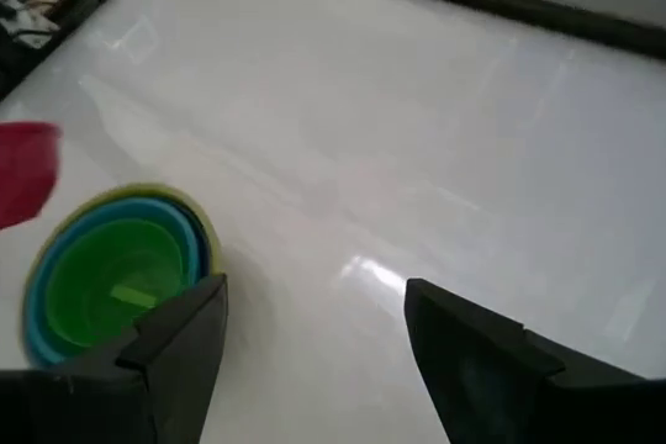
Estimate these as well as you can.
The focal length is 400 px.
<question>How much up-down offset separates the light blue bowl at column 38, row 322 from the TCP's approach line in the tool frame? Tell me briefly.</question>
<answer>Target offset 137 mm down.</answer>
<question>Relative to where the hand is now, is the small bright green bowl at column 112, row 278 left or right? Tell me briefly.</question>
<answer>Left, judging by the image.</answer>
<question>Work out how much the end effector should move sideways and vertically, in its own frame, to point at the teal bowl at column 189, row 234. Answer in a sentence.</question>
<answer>The alignment correction needed for the teal bowl at column 189, row 234 in the tool frame is 84 mm left and 65 mm down.</answer>
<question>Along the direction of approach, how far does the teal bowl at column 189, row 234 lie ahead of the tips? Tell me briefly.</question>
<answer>Around 201 mm to go.</answer>
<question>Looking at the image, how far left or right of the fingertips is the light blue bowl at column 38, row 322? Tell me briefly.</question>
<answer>About 212 mm left.</answer>
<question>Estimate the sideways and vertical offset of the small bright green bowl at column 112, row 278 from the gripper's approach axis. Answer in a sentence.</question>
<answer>Move the gripper 172 mm left and 128 mm down.</answer>
